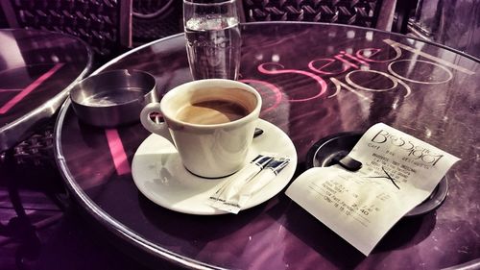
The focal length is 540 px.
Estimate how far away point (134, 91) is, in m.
0.623
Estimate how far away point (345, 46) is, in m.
0.757
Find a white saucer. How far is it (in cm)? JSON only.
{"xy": [193, 188], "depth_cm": 45.9}
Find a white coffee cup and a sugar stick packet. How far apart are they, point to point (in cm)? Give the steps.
White coffee cup: pixel (207, 124), depth ≈ 47.3 cm
Sugar stick packet: pixel (247, 183), depth ≈ 45.3 cm
Gap in the image plane ≈ 6.0 cm
Depth gap = 47.3 − 45.3 = 2.0 cm
Distance = √(gap in the image plane² + depth gap²) = √(6.0² + 2.0²) = 6.3 cm
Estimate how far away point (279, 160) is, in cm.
47.9
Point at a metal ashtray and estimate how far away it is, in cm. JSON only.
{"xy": [113, 97], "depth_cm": 61.7}
